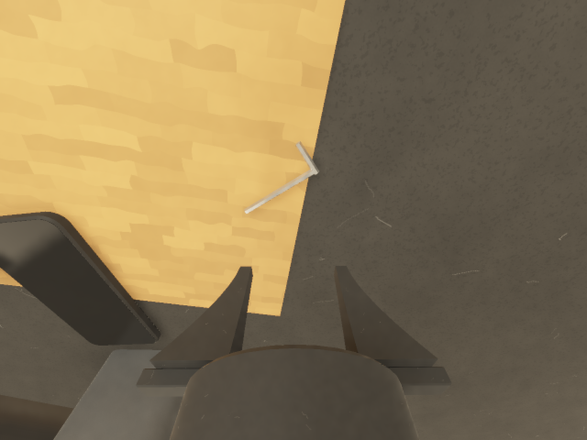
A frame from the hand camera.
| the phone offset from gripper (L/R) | left: 174 millimetres |
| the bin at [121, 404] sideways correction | left: 163 millimetres |
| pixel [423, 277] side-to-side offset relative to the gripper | right: 103 millimetres |
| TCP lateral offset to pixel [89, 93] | left: 100 millimetres |
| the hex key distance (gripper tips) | 50 millimetres |
